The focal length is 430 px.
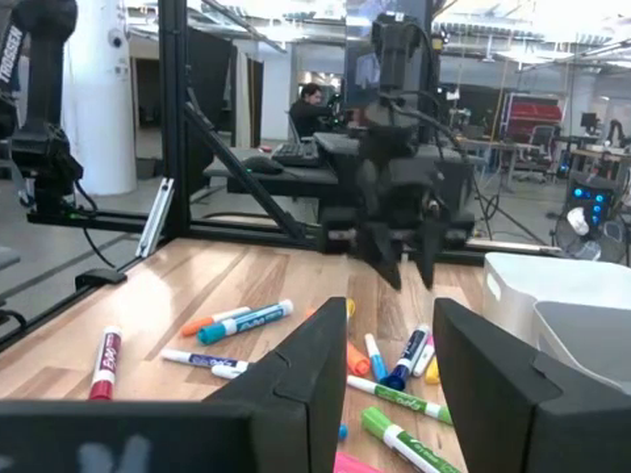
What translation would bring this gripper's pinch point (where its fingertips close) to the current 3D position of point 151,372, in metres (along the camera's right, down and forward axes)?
(-0.169, 0.106, 0.295)

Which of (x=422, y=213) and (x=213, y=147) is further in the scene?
(x=213, y=147)

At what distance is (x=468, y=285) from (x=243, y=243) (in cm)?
39.5

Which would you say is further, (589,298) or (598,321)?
(589,298)

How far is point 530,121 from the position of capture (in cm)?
436.1

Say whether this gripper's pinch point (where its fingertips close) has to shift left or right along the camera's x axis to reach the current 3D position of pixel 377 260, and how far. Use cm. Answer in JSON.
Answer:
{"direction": "right", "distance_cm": 5.1}

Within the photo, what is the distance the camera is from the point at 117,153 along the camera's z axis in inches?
166.31

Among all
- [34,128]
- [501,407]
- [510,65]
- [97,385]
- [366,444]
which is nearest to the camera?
[501,407]

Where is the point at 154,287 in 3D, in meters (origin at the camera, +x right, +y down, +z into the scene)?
(-0.212, 0.067, 0.583)

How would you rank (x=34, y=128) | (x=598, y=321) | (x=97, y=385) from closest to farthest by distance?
1. (x=97, y=385)
2. (x=598, y=321)
3. (x=34, y=128)

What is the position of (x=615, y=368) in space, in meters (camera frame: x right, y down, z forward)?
(0.309, 0.136, 0.411)

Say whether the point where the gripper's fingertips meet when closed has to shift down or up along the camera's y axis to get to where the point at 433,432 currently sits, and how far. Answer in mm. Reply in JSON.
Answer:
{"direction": "down", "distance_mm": 142}

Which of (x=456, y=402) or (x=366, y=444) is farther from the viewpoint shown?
(x=366, y=444)

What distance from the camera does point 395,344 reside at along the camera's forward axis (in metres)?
0.471

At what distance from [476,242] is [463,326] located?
2.614 feet

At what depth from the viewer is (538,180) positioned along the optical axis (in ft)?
14.640

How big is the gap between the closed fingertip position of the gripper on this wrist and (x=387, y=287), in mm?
528

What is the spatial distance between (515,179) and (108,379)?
4806 mm

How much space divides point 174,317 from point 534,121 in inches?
187.79

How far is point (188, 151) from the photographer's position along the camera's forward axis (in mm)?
765

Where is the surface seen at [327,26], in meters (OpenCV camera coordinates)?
(0.145, -2.289, 4.662)

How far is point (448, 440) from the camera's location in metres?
0.332

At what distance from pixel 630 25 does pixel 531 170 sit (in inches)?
71.17

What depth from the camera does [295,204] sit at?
1167 millimetres

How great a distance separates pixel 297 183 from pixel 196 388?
800 mm

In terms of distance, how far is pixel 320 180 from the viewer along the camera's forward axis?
45.04 inches

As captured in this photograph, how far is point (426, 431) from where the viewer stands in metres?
0.341
